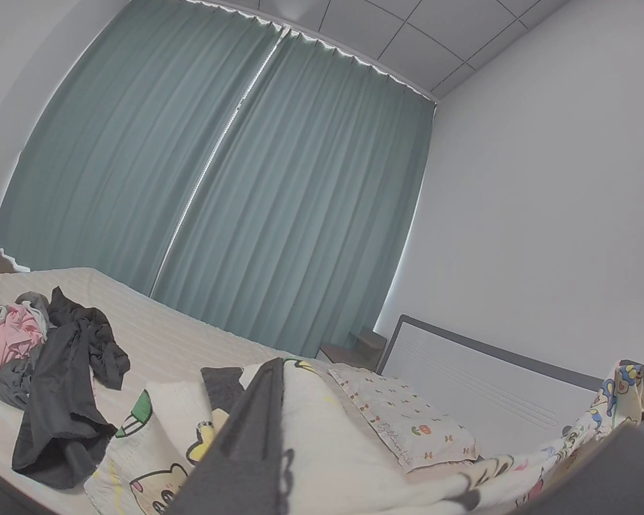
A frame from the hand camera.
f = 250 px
Input: Work out which of the spot at (244, 353) and the spot at (246, 329) is closer to the camera.
Output: spot at (244, 353)
Input: How far off is the spot at (131, 252) from whoever took this picture, in m?
Output: 1.39
Input: between the spot at (64, 320) and the spot at (468, 126) which is further from camera
Output: spot at (468, 126)
Input: What's the range from the camera to the spot at (493, 242), in m?
Output: 1.18
